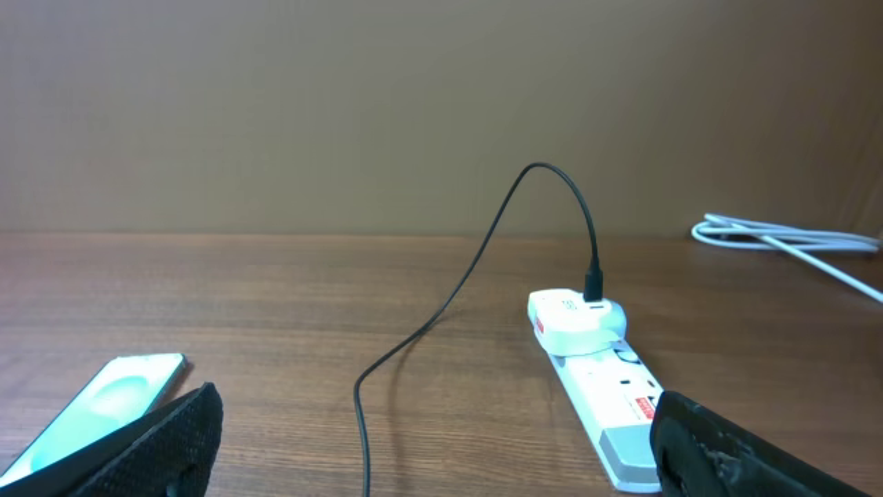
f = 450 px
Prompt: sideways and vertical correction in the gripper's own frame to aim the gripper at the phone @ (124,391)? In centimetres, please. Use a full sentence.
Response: Aligning the claw with the phone @ (124,391) in gripper coordinates takes 25.6 centimetres to the left and 18.6 centimetres down.

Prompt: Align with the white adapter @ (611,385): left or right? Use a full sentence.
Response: Relative to the gripper, the white adapter @ (611,385) is on the right.

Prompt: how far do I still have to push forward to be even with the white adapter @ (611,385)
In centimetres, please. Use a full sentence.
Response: The along-axis distance from the fingertips to the white adapter @ (611,385) works out to 18.8 centimetres.

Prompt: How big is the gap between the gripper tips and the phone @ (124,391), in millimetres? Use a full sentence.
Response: The distance separating the phone @ (124,391) from the fingertips is 377 millimetres.

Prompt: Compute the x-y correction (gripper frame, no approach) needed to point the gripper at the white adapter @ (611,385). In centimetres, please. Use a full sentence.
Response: To center the white adapter @ (611,385) on the tool axis, the gripper moves 12.8 centimetres to the right and 16.0 centimetres down.

